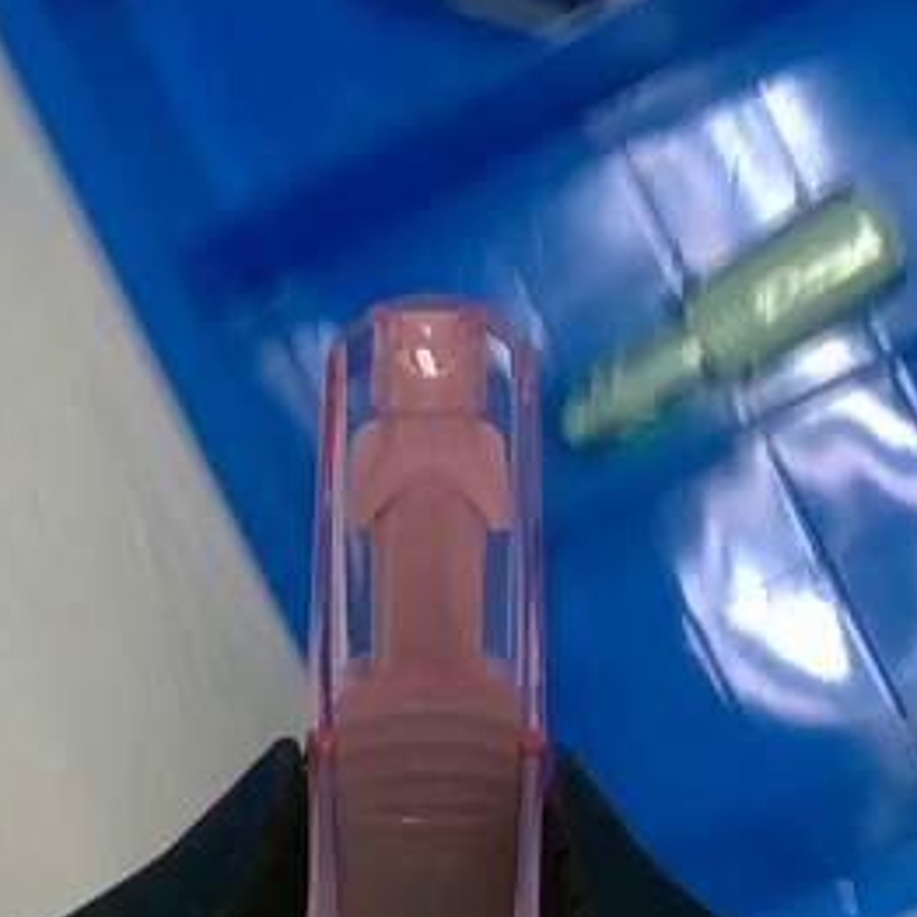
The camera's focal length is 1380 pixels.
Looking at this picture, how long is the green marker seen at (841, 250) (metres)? close to 0.082 m
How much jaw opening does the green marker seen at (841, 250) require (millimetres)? About 22 mm.
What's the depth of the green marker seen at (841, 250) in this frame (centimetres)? Around 29.2 cm.
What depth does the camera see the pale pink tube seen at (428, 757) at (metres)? Its depth is about 0.140 m.
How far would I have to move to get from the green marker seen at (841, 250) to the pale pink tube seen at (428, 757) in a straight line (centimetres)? ~19.6 cm
